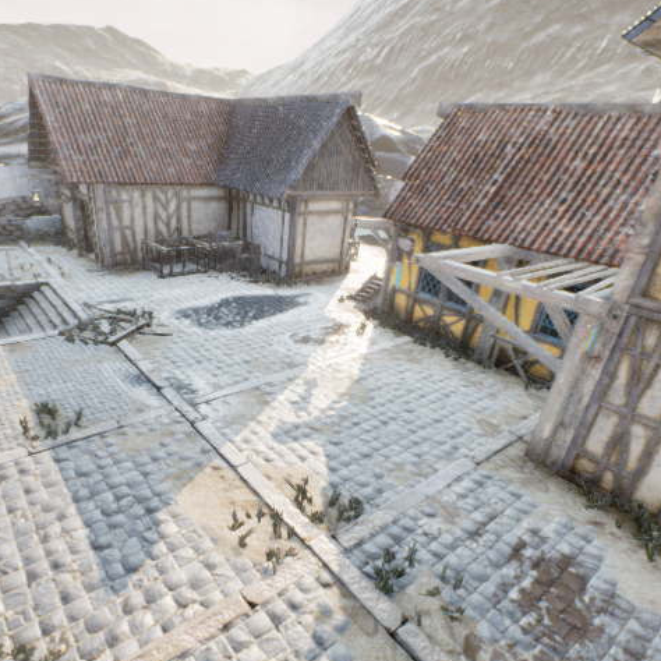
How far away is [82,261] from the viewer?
54.2 ft

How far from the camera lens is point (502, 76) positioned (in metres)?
87.0

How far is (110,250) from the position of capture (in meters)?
15.6

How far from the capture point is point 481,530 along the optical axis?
6.25m

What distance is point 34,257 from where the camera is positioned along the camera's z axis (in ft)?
53.1

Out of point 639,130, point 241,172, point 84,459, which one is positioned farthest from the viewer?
point 241,172

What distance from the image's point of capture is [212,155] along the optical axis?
59.3 feet

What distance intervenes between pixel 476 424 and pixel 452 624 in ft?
14.7

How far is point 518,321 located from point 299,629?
8.67m

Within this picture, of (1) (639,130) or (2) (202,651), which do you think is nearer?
(2) (202,651)

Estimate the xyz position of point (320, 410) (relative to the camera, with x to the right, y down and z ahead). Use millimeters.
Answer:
(-233, 1588, 8635)

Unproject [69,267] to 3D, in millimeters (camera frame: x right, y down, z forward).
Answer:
(-9595, -2305, 15667)

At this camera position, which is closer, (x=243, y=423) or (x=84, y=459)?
(x=84, y=459)

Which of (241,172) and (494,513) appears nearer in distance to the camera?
(494,513)

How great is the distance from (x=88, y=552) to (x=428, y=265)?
7.16 m

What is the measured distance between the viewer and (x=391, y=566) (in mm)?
5444

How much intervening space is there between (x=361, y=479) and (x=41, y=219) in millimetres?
18955

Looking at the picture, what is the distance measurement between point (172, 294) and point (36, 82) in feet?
28.8

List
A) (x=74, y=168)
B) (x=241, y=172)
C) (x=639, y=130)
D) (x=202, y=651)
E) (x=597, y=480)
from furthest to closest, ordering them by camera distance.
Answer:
(x=241, y=172) → (x=74, y=168) → (x=639, y=130) → (x=597, y=480) → (x=202, y=651)

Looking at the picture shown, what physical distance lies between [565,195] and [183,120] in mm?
14236

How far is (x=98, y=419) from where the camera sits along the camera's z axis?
751 centimetres

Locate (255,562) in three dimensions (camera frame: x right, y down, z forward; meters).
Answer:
(-0.92, 2.86, 5.19)

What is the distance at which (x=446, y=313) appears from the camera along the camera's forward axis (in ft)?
40.5
